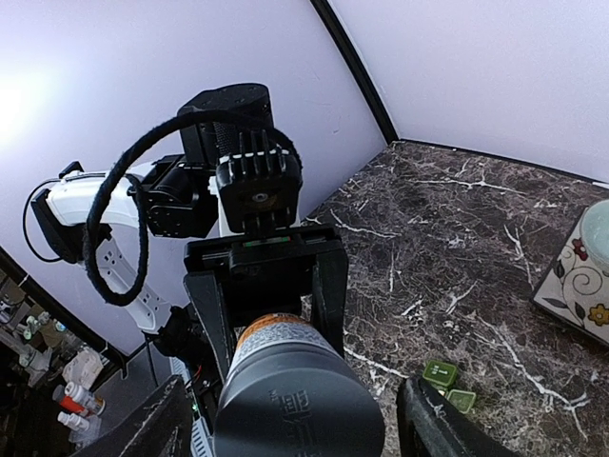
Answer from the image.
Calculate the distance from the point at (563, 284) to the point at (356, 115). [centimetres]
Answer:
69.9 cm.
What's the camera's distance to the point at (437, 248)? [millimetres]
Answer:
532 mm.
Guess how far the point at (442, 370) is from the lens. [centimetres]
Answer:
35.3 cm.
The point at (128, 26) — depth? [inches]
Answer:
21.9 in.
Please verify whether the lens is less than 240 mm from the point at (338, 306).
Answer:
Yes.
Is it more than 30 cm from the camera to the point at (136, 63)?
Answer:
Yes.
